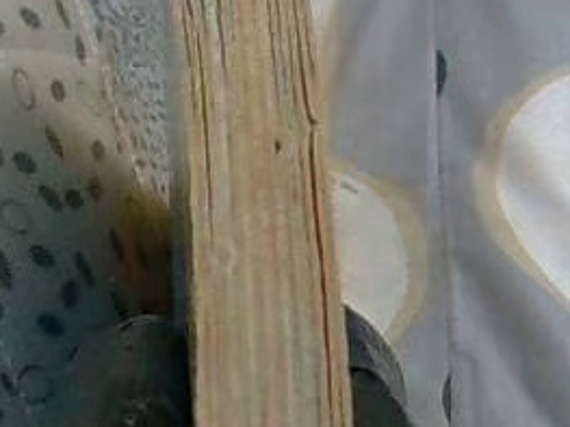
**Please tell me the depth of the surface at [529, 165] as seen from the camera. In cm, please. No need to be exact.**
34cm.

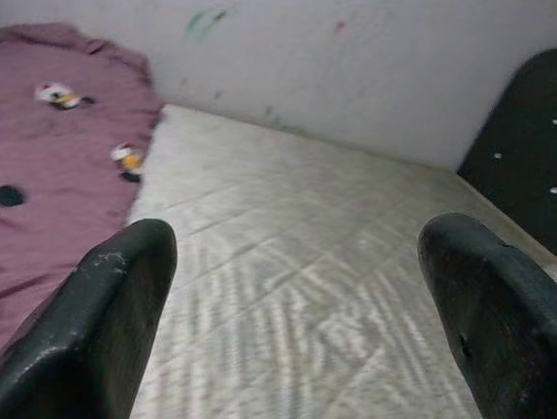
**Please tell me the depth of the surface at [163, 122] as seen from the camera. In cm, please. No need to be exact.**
114cm.

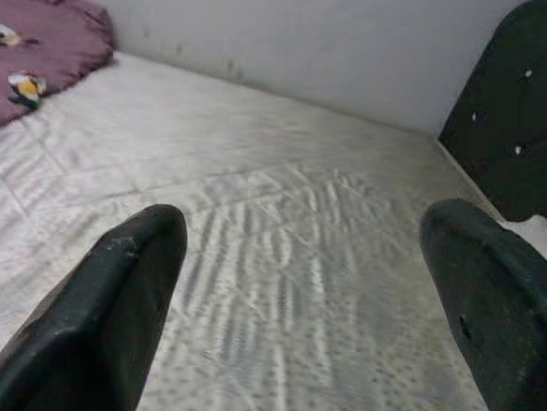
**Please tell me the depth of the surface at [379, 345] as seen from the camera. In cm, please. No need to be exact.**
56cm.

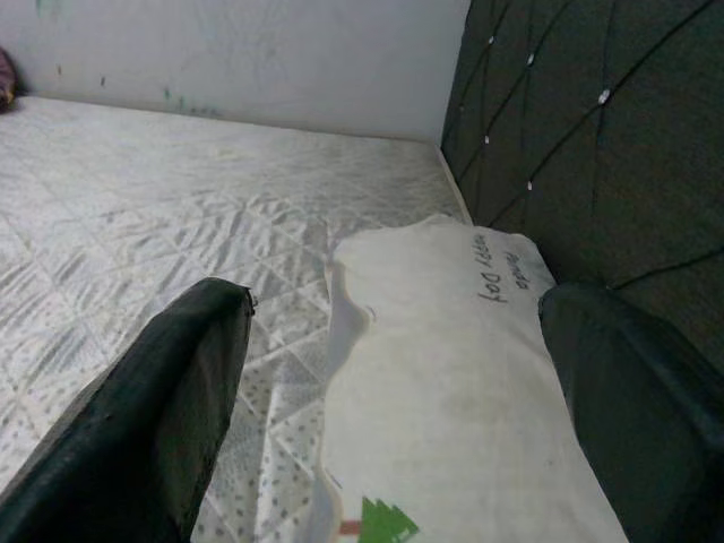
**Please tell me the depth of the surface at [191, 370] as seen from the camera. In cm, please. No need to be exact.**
7cm.

